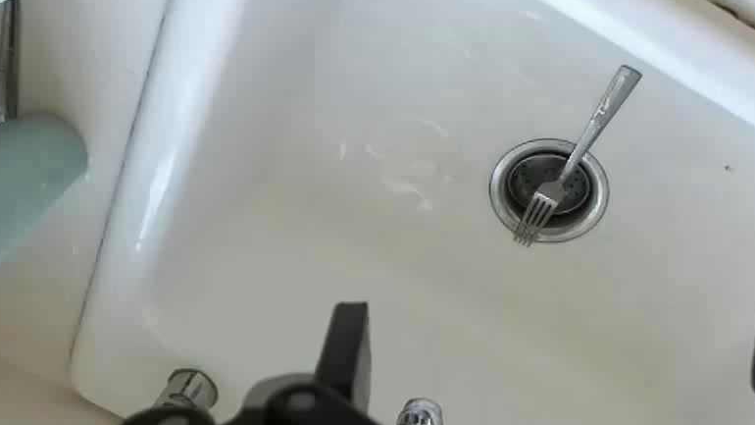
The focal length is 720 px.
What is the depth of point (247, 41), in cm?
48.3
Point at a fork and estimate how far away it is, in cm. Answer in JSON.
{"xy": [548, 192], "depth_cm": 69.2}
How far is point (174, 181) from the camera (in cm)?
52.0
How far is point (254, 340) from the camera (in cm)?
63.7
